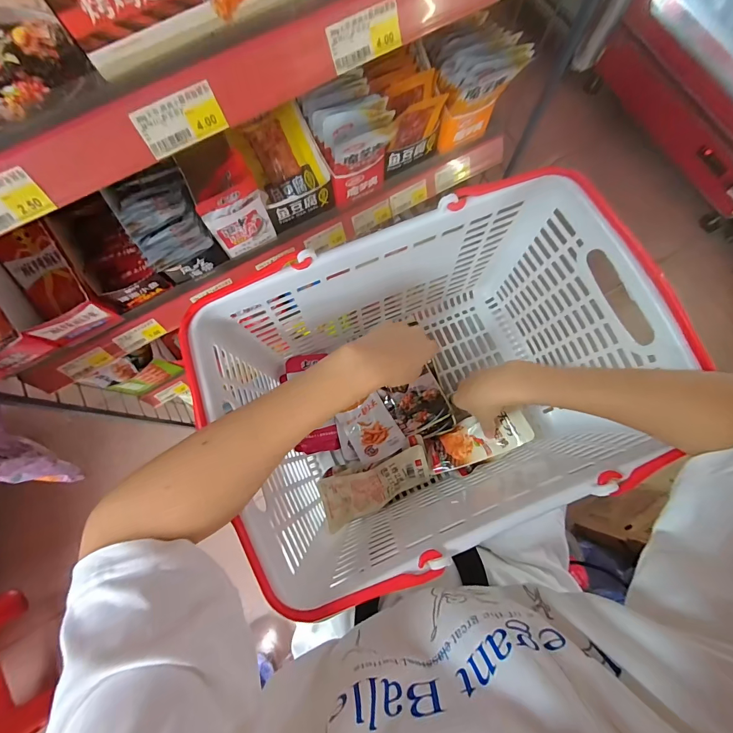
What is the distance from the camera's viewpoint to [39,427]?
985mm

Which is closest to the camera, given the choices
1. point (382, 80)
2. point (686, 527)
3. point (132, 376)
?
point (686, 527)

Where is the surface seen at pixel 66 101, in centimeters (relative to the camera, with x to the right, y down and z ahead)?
(-20.3, -17.9, 24.5)

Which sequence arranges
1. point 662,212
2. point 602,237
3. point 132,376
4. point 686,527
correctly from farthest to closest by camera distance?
point 662,212 > point 132,376 > point 602,237 > point 686,527

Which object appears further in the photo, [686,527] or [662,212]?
[662,212]

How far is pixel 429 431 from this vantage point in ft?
1.661

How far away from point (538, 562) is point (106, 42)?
2.116 feet

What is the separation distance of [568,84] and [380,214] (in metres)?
1.278

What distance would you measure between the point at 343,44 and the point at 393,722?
0.488 meters

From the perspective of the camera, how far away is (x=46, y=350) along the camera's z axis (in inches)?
17.44

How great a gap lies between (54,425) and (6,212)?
100.5cm

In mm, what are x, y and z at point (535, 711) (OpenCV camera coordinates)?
(99, 202, 214)

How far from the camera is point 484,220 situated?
41.2 centimetres

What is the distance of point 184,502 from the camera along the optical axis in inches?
10.46

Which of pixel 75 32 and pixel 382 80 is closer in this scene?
pixel 75 32

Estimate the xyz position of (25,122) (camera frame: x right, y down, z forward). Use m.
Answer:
(-0.228, -0.164, 0.243)

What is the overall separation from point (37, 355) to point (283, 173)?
1.229ft

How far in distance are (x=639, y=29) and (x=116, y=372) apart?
63.31 inches

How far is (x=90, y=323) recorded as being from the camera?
0.445 m

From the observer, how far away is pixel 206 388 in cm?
33.8

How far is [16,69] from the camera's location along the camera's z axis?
0.711 feet

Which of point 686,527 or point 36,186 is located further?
point 686,527

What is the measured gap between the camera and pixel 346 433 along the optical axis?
51.2cm
